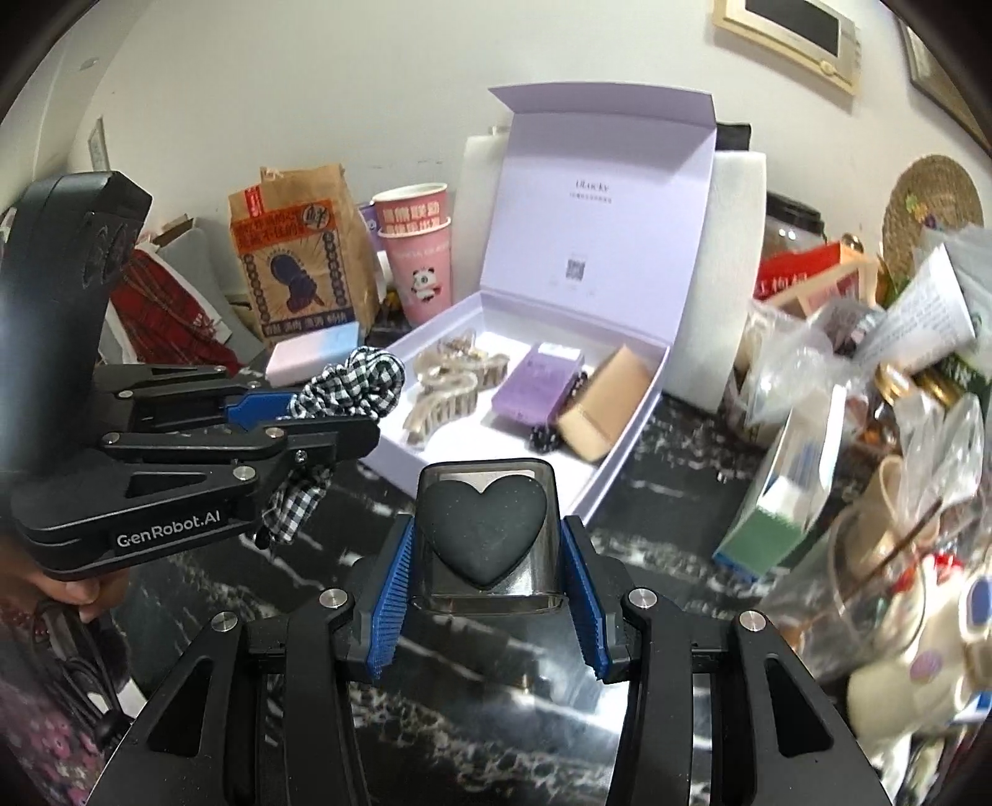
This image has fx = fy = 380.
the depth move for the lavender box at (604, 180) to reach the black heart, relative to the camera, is closer
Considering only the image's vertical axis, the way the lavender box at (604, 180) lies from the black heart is up.
